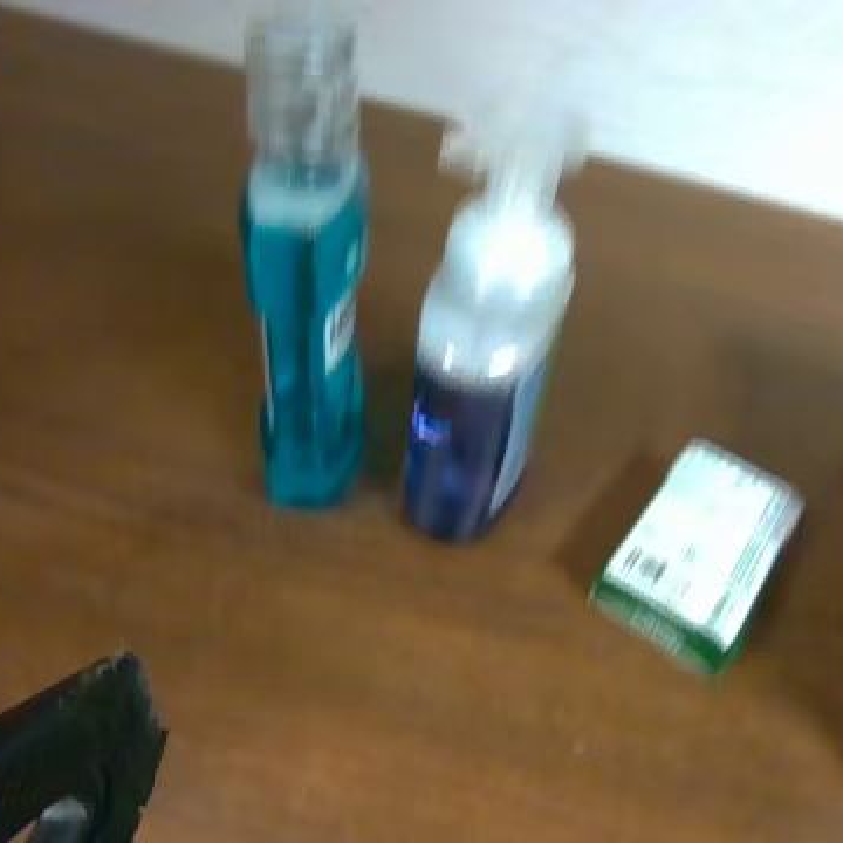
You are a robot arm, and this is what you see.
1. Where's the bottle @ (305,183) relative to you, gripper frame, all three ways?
6.4 cm to the left, 3.8 cm up, 15.6 cm forward
